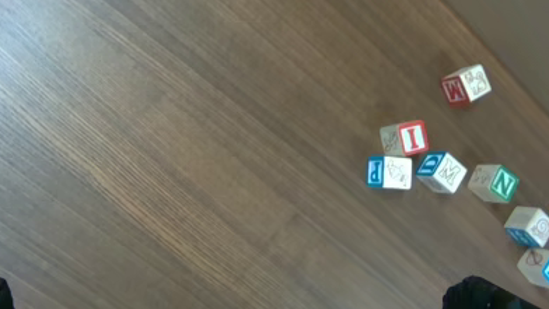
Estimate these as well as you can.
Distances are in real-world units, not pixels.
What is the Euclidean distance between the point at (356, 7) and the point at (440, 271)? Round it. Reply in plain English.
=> Best guess: 29 centimetres.
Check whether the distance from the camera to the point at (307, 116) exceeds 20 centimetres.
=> Yep.
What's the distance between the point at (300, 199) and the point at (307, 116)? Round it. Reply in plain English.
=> Best guess: 8 centimetres.
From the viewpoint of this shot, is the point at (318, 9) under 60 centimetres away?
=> Yep.
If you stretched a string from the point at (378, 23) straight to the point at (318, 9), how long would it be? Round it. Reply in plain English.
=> About 7 centimetres, straight-line.
